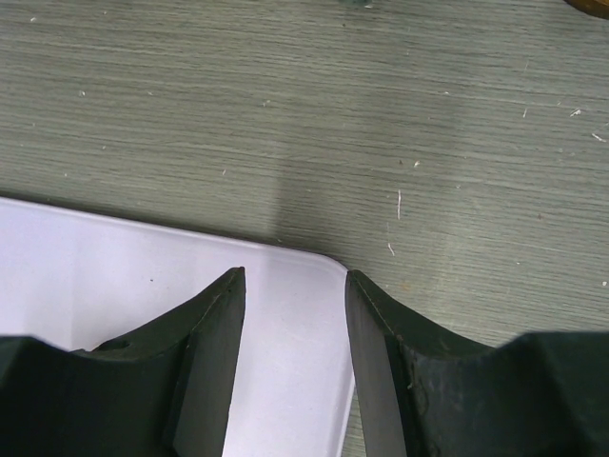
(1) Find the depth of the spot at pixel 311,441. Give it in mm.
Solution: about 240 mm
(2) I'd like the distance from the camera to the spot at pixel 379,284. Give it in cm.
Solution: about 22.4 cm
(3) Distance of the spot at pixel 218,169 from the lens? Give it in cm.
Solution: about 22.7 cm
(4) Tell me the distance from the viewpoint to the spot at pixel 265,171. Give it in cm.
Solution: about 22.3 cm
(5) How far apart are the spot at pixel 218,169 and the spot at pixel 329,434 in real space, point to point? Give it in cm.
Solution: about 18.1 cm
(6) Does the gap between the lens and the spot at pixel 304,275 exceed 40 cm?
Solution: no
